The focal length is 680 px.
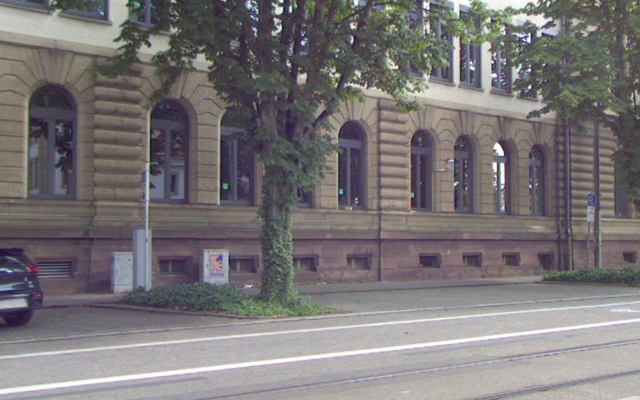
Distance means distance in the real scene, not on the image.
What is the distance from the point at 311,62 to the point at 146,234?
5.76 meters

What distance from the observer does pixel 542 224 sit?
29.3 meters

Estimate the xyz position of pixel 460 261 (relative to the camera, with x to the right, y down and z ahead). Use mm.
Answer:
(5369, 2264, 26243)

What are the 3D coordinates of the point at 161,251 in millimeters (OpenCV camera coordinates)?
(-4518, 1413, 19231)

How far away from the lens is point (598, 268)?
81.7ft

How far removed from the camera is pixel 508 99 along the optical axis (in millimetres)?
28443

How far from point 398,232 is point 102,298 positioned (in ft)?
37.6

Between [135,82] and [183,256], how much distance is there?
195 inches

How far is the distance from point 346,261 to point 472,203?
666 centimetres

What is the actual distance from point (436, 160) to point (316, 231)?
6.40 meters

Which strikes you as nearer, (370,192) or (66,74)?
(66,74)

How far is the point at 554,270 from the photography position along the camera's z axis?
25.4m

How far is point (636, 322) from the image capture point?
12.4 meters

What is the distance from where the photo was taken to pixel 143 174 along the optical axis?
16.5 meters

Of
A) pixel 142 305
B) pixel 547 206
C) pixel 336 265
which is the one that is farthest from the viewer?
pixel 547 206

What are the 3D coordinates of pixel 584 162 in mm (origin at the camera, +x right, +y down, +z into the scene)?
(11660, -1574, 30584)

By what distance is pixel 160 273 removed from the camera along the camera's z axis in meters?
19.1

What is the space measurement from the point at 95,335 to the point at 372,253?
44.9ft

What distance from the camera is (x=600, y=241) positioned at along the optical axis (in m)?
31.1

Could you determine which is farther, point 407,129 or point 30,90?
point 407,129

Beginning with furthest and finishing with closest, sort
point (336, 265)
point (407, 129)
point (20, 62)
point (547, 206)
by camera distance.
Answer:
point (547, 206), point (407, 129), point (336, 265), point (20, 62)

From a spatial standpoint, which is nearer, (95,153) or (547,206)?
(95,153)

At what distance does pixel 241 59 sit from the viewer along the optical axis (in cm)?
1511
